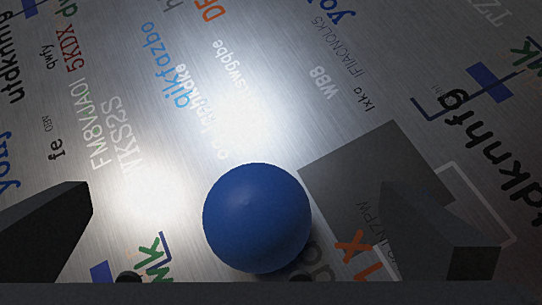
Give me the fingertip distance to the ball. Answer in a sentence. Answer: From the fingertips, the distance to the ball comes to 68 millimeters.
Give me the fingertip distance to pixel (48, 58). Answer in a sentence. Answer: From the fingertips, the distance to pixel (48, 58) comes to 322 millimeters.
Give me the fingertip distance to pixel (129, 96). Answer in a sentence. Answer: From the fingertips, the distance to pixel (129, 96) comes to 232 millimeters.
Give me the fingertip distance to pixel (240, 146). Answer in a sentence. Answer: From the fingertips, the distance to pixel (240, 146) comes to 159 millimeters.
